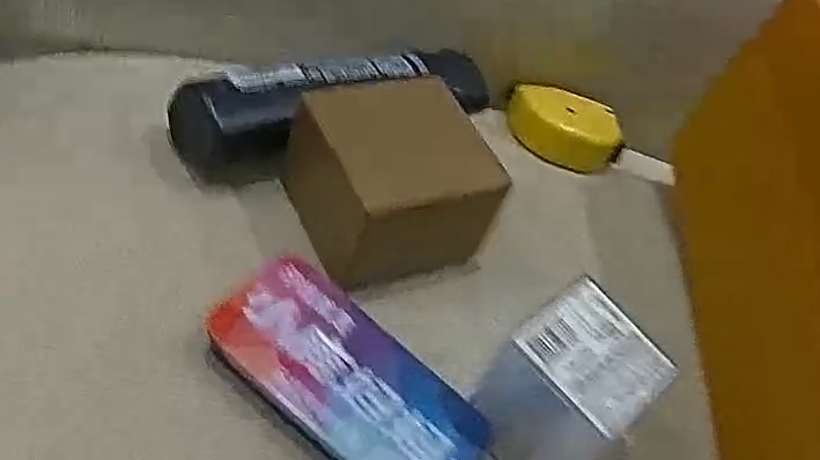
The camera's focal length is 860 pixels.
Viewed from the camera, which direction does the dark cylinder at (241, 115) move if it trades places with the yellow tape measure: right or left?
right

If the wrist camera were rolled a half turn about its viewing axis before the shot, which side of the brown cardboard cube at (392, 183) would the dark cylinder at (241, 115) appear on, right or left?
right

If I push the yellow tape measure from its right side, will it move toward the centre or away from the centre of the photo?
toward the centre

